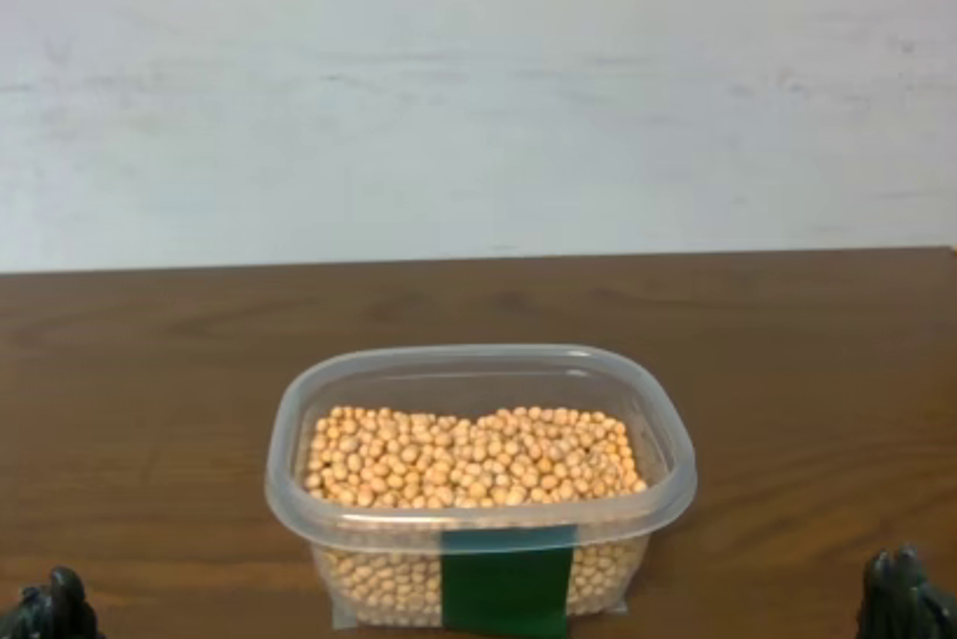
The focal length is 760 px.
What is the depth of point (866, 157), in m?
0.599
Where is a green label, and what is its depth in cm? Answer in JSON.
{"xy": [501, 581], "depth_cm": 27.4}
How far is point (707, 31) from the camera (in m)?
0.544
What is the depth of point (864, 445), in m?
0.401
